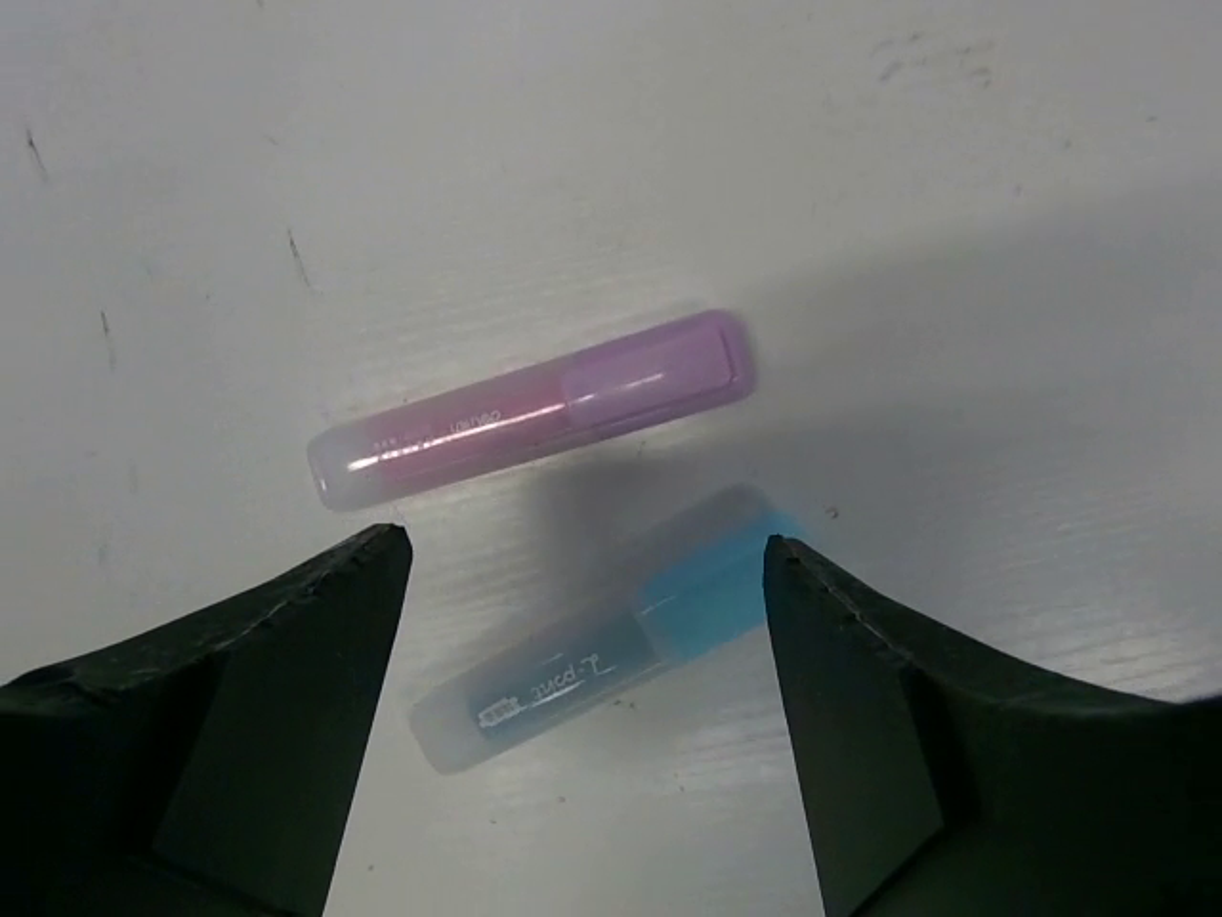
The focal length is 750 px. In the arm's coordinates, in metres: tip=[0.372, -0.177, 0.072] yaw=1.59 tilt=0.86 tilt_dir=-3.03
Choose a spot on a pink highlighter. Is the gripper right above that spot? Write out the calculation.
Pink highlighter: at (680, 367)
Where the gripper would land: (612, 521)
Error right in the picture ≈ 0.018 m
Error up in the picture ≈ 0.039 m
Picture right, in the arm's axes = (cos(yaw), sin(yaw)) = (cos(1.59), sin(1.59)) = (-0.019, 1.000)
Picture up, in the arm's axes = (-sin(yaw), cos(yaw)) = (-1.000, -0.019)
Move = error right × picture right + error up × picture up = 0.018 × (-0.019, 1.000) + 0.039 × (-1.000, -0.019) = (-0.039, 0.017) m
Target = tip + move = (0.372, -0.177) + (-0.039, 0.017) = (0.333, -0.160) m
Distance to move = √((-0.039)² + 0.017²) = 0.043 m
Lined up (within 0.02 m)? 0.043 ≥ 0.02, so no
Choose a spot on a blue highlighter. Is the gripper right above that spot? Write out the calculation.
Blue highlighter: at (697, 564)
Where the gripper would land: (612, 521)
Error right in the picture ≈ 0.023 m
Error up in the picture ≈ -0.011 m
Picture right, in the arm's axes = (cos(yaw), sin(yaw)) = (cos(1.59), sin(1.59)) = (-0.019, 1.000)
Picture up, in the arm's axes = (-sin(yaw), cos(yaw)) = (-1.000, -0.019)
Move = error right × picture right + error up × picture up = 0.023 × (-0.019, 1.000) + (-0.011) × (-1.000, -0.019) = (0.011, 0.023) m
Target = tip + move = (0.372, -0.177) + (0.011, 0.023) = (0.383, -0.154) m
Distance to move = √(0.011² + 0.023²) = 0.025 m
Lined up (within 0.02 m)? 0.025 ≥ 0.02, so no
